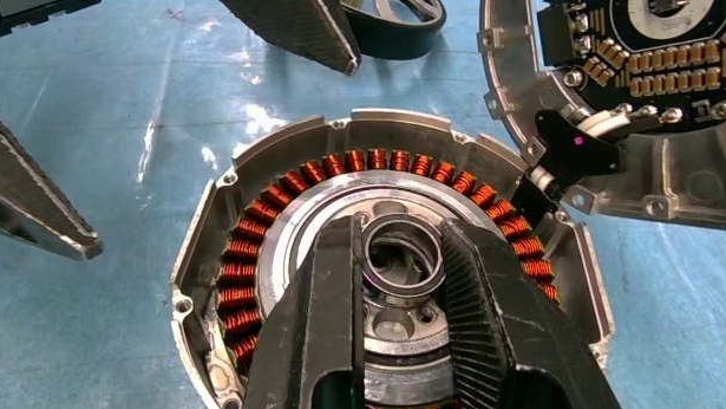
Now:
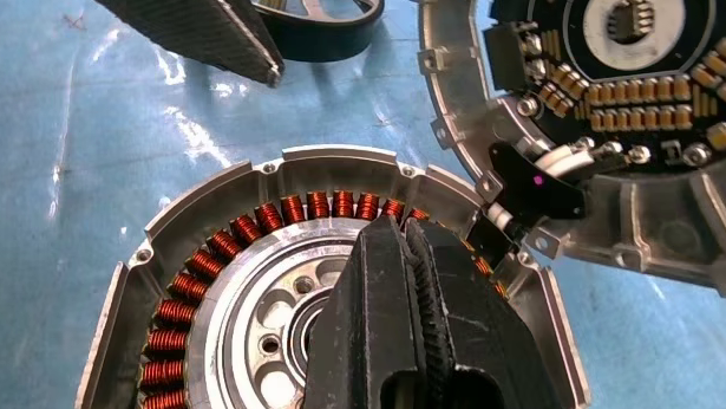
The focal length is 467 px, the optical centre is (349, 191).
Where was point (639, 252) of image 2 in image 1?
[668, 201]
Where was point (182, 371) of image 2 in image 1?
[254, 273]
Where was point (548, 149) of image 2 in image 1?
[589, 115]
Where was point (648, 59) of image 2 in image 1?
[683, 29]
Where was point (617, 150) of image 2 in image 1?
[653, 112]
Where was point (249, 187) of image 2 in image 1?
[319, 141]
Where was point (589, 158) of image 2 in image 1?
[626, 120]
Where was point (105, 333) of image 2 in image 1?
[195, 228]
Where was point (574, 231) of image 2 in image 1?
[609, 188]
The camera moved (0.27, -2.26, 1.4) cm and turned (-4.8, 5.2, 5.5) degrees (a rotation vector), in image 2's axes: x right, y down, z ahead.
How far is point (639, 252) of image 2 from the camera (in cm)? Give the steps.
Match in image 1: (668, 201)
Lens distortion: small
With the camera's turn undone = (668, 201) rotated by (4.8, -5.2, -5.5) degrees = (608, 135)
Shift in y = 135 - 252 = -117 px
Pixels from centre = 135 - 191 = -56 px
Depth = (focal length * move down - pixels from centre * move ahead) / shift = (467 * (-2.26) - (-56) * 1.4) / (-117) = (-1055.42 - (-78.4)) / (-117) = -977.02 / (-117) = 8.4 cm
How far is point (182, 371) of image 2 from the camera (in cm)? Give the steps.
Match in image 1: (254, 273)
Lens distortion: small
With the camera's turn undone = (254, 273) rotated by (4.8, -5.2, -5.5) degrees = (217, 245)
Shift in y = 245 - 371 = -126 px
Pixels from centre = 245 - 191 = 54 px
Depth = (focal length * move down - pixels from centre * move ahead) / shift = (467 * (-2.26) - 54 * 1.4) / (-126) = (-1055.42 - 75.6) / (-126) = -1131.02 / (-126) = 9.0 cm
